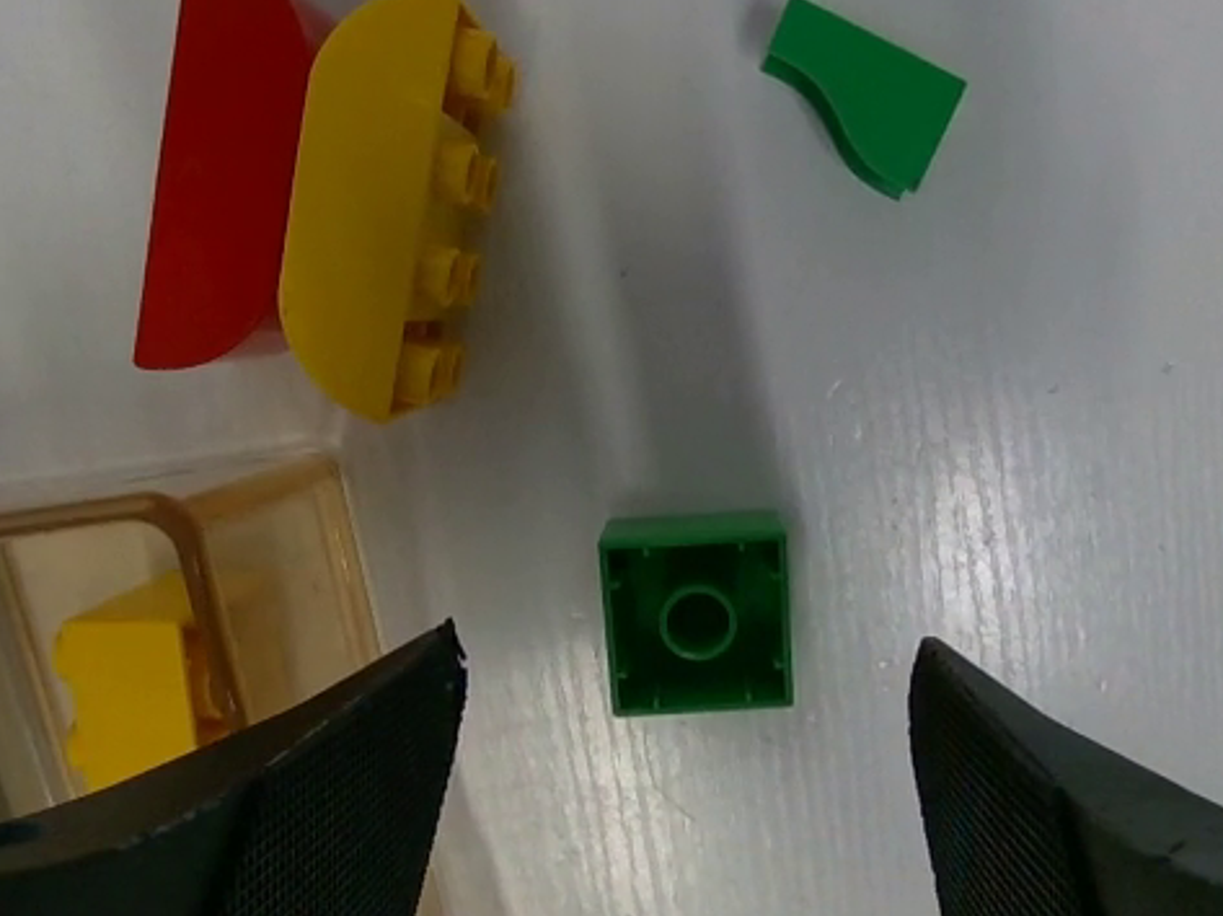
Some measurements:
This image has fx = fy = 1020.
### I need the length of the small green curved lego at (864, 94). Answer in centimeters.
3.2 cm.

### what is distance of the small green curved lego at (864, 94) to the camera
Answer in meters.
0.163 m.

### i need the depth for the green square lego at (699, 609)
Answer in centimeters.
17.7 cm.

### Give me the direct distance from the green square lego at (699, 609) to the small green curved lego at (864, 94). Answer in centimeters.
8.9 cm.

